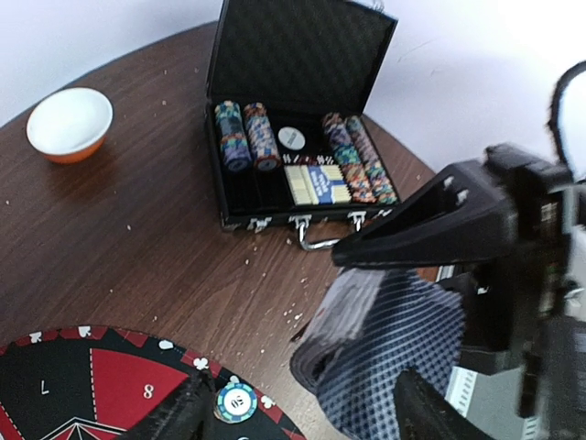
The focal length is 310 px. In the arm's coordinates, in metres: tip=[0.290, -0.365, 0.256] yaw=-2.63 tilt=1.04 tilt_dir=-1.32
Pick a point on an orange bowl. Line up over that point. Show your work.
Orange bowl: at (68, 126)
Going straight down, the gripper lands at: (216, 391)
Error right in the image ≈ -0.262 m
Error up in the image ≈ 0.283 m
Image right, in the arm's axes = (cos(yaw), sin(yaw)) = (cos(-2.63), sin(-2.63)) = (-0.872, -0.490)
Image up, in the arm's axes = (-sin(yaw), cos(yaw)) = (0.490, -0.872)
Move = error right × image right + error up × image up = -0.262 × (-0.872, -0.490) + 0.283 × (0.490, -0.872) = (0.367, -0.118) m
New position = tip + move = (0.290, -0.365) + (0.367, -0.118) = (0.657, -0.483) m
Length of the move = √(0.367² + (-0.118)²) = 0.386 m
Lined up already (within 0.02 m)? 0.386 ≥ 0.02, so no
